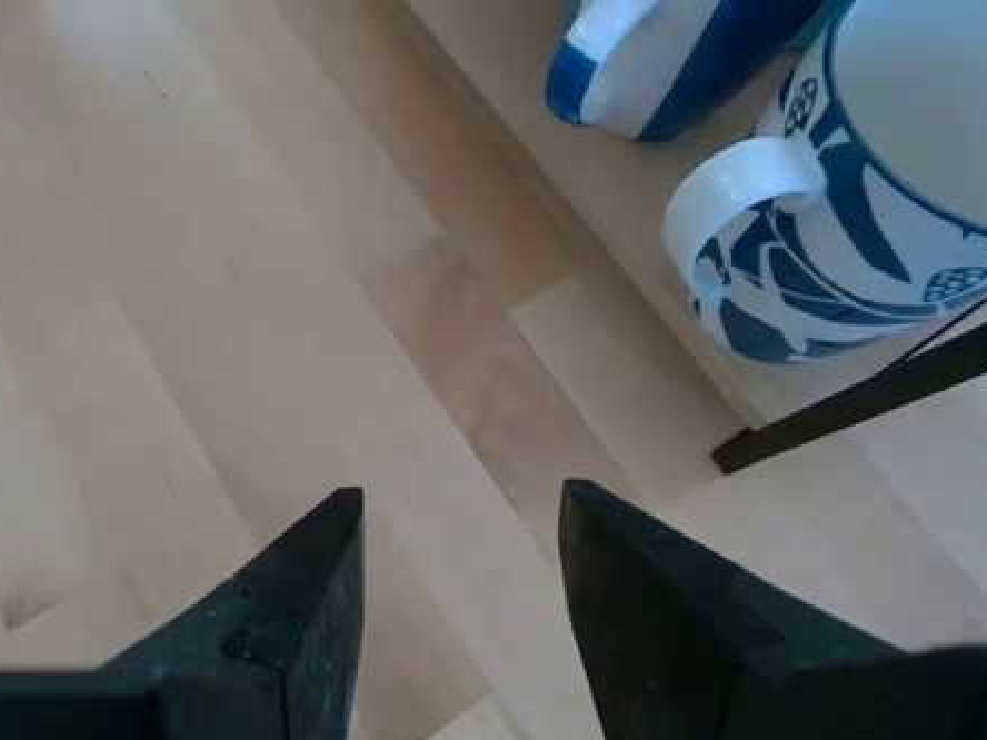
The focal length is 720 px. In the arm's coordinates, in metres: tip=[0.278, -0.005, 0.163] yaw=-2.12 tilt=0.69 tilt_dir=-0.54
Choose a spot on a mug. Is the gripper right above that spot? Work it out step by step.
Mug: pixel (910, 190)
Spot straight below the gripper: (426, 603)
Error right in the image ≈ 0.109 m
Error up in the image ≈ 0.083 m
Image right, in the arm's axes = (cos(yaw), sin(yaw)) = (cos(-2.12), sin(-2.12)) = (-0.522, -0.853)
Image up, in the arm's axes = (-sin(yaw), cos(yaw)) = (0.853, -0.522)
Move = error right × image right + error up × image up = 0.109 × (-0.522, -0.853) + 0.083 × (0.853, -0.522) = (0.014, -0.136) m
Goal = tip + move = (0.278, -0.005) + (0.014, -0.136) = (0.292, -0.141) m
Distance to move = √(0.014² + (-0.136)²) = 0.137 m
Lined up (within 0.02 m)? 0.137 ≥ 0.02, so no
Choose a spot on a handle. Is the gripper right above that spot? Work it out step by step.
Handle: pixel (761, 170)
Spot straight below the gripper: (426, 603)
Error right in the image ≈ 0.081 m
Error up in the image ≈ 0.096 m
Image right, in the arm's axes = (cos(yaw), sin(yaw)) = (cos(-2.12), sin(-2.12)) = (-0.522, -0.853)
Image up, in the arm's axes = (-sin(yaw), cos(yaw)) = (0.853, -0.522)
Move = error right × image right + error up × image up = 0.081 × (-0.522, -0.853) + 0.096 × (0.853, -0.522) = (0.040, -0.119) m
Goal = tip + move = (0.278, -0.005) + (0.040, -0.119) = (0.318, -0.124) m
Distance to move = √(0.040² + (-0.119)²) = 0.126 m
Lined up (within 0.02 m)? 0.126 ≥ 0.02, so no
